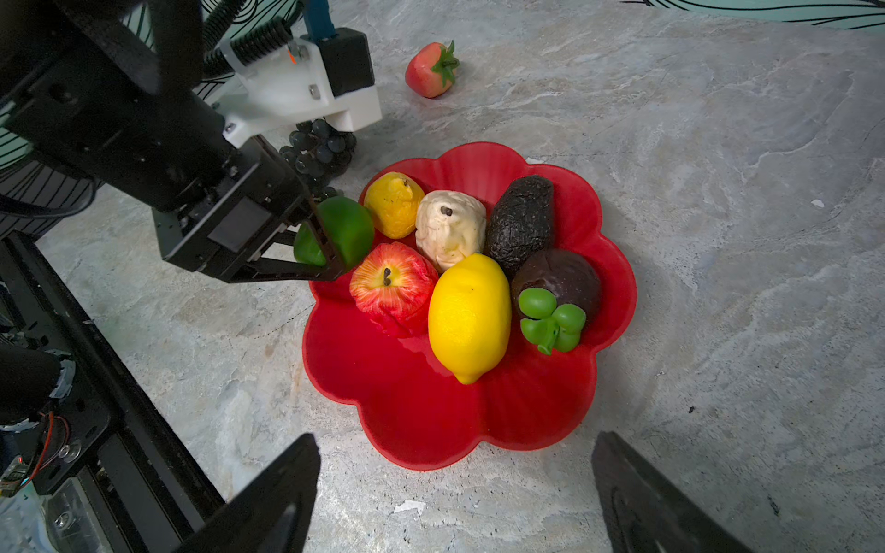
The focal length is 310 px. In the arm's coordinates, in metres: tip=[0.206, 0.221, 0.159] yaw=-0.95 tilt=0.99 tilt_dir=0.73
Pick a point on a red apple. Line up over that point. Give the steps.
Red apple: pixel (389, 283)
Spot straight below the gripper: (484, 457)
Error right in the picture ≈ -0.061 m
Error up in the picture ≈ 0.105 m
Picture right, in the arm's axes = (cos(yaw), sin(yaw)) = (cos(-0.95), sin(-0.95)) = (0.582, -0.813)
Picture up, in the arm's axes = (-sin(yaw), cos(yaw)) = (0.813, 0.582)
Move = error right × picture right + error up × picture up = -0.061 × (0.582, -0.813) + 0.105 × (0.813, 0.582) = (0.050, 0.111) m
Target = tip + move = (0.206, 0.221) + (0.050, 0.111) = (0.256, 0.332) m
Length of the move = √(0.050² + 0.111²) = 0.122 m
Lined up before the move (within 0.02 m)? 0.122 ≥ 0.02, so no
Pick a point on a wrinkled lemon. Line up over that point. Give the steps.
Wrinkled lemon: pixel (394, 205)
Spot straight below the gripper: (484, 457)
Error right in the picture ≈ -0.065 m
Error up in the picture ≈ 0.177 m
Picture right, in the arm's axes = (cos(yaw), sin(yaw)) = (cos(-0.95), sin(-0.95)) = (0.582, -0.813)
Picture up, in the arm's axes = (-sin(yaw), cos(yaw)) = (0.813, 0.582)
Move = error right × picture right + error up × picture up = -0.065 × (0.582, -0.813) + 0.177 × (0.813, 0.582) = (0.106, 0.156) m
Target = tip + move = (0.206, 0.221) + (0.106, 0.156) = (0.312, 0.377) m
Length of the move = √(0.106² + 0.156²) = 0.189 m
Lined up before the move (within 0.02 m)? 0.189 ≥ 0.02, so no
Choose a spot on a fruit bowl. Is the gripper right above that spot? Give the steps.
Fruit bowl: pixel (432, 430)
Spot straight below the gripper: (484, 457)
Error right in the picture ≈ -0.033 m
Error up in the picture ≈ 0.015 m
Picture right, in the arm's axes = (cos(yaw), sin(yaw)) = (cos(-0.95), sin(-0.95)) = (0.582, -0.813)
Picture up, in the arm's axes = (-sin(yaw), cos(yaw)) = (0.813, 0.582)
Move = error right × picture right + error up × picture up = -0.033 × (0.582, -0.813) + 0.015 × (0.813, 0.582) = (-0.007, 0.036) m
Target = tip + move = (0.206, 0.221) + (-0.007, 0.036) = (0.199, 0.257) m
Length of the move = √((-0.007)² + 0.036²) = 0.037 m
Lined up (within 0.02 m)? 0.037 ≥ 0.02, so no
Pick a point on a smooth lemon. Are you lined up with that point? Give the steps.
Smooth lemon: pixel (469, 316)
Spot straight below the gripper: (484, 457)
Error right in the picture ≈ -0.002 m
Error up in the picture ≈ 0.079 m
Picture right, in the arm's axes = (cos(yaw), sin(yaw)) = (cos(-0.95), sin(-0.95)) = (0.582, -0.813)
Picture up, in the arm's axes = (-sin(yaw), cos(yaw)) = (0.813, 0.582)
Move = error right × picture right + error up × picture up = -0.002 × (0.582, -0.813) + 0.079 × (0.813, 0.582) = (0.063, 0.048) m
Target = tip + move = (0.206, 0.221) + (0.063, 0.048) = (0.269, 0.269) m
Length of the move = √(0.063² + 0.048²) = 0.079 m
Lined up (within 0.02 m)? 0.079 ≥ 0.02, so no
